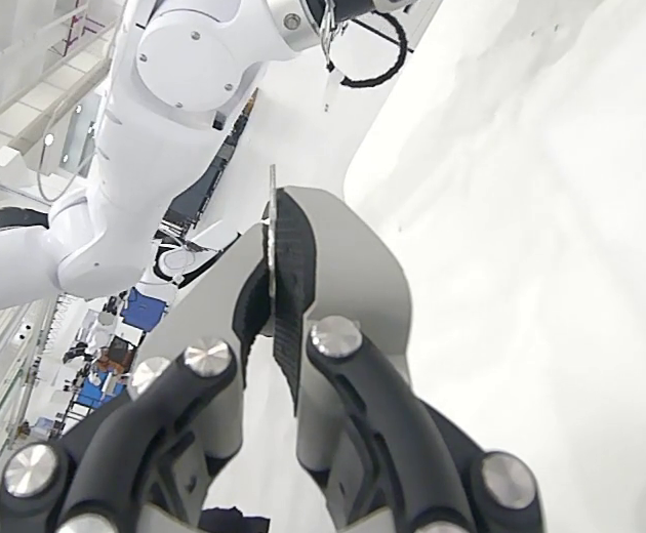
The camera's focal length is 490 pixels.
1. Check if the surface at column 444, row 109 is closer to camera than the surface at column 351, row 287. Yes or no?
no
2. The surface at column 573, row 163 is how far from the camera? Reply in plain English.
The camera is 26.7 cm from the surface at column 573, row 163.
3. How far into the scene is the surface at column 593, row 478, counting from the camera? Reply in plain English.
The depth is 20.3 cm.
4. Which is nearer to us in this shot, the surface at column 17, row 352 or the surface at column 528, row 63? Reply in plain English.
The surface at column 528, row 63, it seems.
5. If I'm looking through this camera, how far away is the surface at column 57, row 381? Reply in plain English.
It's about 482.0 cm away.
